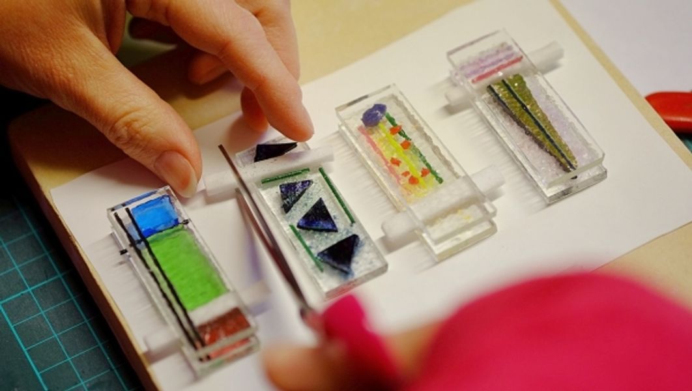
(1) Distance from the clear glass rectangle seen at (184,279) to the blue glass square seen at (155,215)?
a. 43 millimeters
b. 24 millimeters
c. 77 millimeters
Solution: b
(2) The purple triangle glass piece seen at (341,254): how wide (mm)?
Solution: 12 millimeters
(3) width of the clear glass rectangle seen at (184,279) (mm)?
Solution: 22 millimeters
(4) The blue glass square: how wide (mm)?
Solution: 13 millimeters
